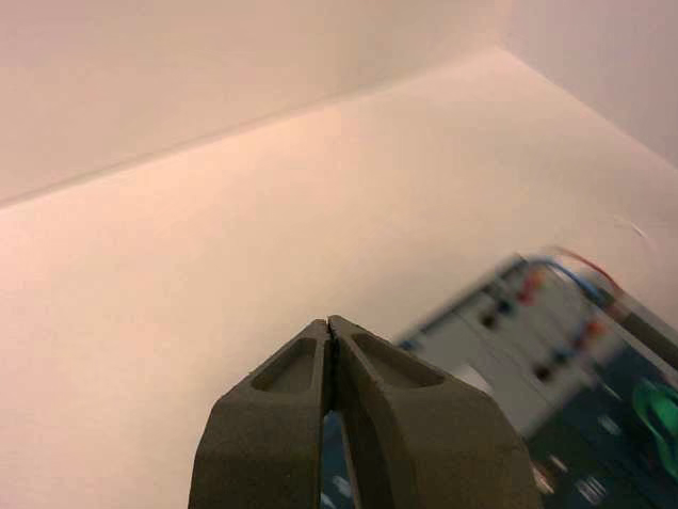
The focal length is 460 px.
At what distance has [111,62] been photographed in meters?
0.48

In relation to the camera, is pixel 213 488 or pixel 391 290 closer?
pixel 213 488

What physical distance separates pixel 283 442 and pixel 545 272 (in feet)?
1.37

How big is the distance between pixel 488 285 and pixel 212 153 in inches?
15.65

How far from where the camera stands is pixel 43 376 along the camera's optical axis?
41.1 centimetres

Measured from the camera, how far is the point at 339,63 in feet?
2.22

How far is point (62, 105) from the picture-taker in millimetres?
486

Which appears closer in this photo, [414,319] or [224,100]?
[414,319]

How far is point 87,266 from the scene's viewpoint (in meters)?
0.49

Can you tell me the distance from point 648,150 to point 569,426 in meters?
0.53

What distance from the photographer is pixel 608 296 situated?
43.7 cm

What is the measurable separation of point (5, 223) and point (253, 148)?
1.049 feet

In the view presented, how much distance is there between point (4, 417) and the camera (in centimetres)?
38.5

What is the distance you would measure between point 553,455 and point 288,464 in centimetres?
33.4

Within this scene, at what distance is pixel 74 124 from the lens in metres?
0.51

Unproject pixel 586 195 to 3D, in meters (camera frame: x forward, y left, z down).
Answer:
(0.640, -0.326, -0.078)

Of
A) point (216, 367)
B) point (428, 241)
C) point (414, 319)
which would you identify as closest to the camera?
point (216, 367)

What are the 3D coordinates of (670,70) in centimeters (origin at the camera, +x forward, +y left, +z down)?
(66.3, -44.4, -24.8)

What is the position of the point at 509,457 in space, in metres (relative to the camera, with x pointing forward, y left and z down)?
(0.072, -0.026, 0.031)

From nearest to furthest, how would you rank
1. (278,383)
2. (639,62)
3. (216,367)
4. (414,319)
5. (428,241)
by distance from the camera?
(278,383)
(216,367)
(414,319)
(428,241)
(639,62)

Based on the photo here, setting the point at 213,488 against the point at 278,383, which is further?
the point at 278,383

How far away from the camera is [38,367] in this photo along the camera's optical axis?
0.41 m

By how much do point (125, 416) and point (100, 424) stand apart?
21mm
